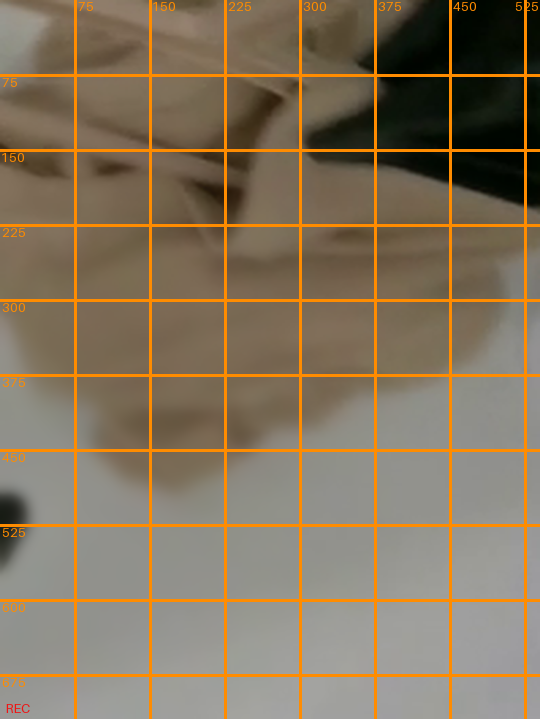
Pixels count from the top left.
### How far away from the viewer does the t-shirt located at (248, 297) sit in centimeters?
approx. 44 cm

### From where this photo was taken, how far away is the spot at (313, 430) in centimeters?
approx. 53 cm

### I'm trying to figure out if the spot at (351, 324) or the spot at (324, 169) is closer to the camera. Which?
the spot at (324, 169)

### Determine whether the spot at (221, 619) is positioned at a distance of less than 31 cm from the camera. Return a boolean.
false

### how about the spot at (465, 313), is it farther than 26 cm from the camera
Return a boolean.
true

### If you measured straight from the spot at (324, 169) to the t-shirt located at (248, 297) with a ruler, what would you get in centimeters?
approx. 7 cm

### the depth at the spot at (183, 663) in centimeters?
approx. 53 cm

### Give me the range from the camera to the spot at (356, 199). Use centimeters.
approx. 42 cm

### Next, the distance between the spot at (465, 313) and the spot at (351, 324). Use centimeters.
approx. 7 cm

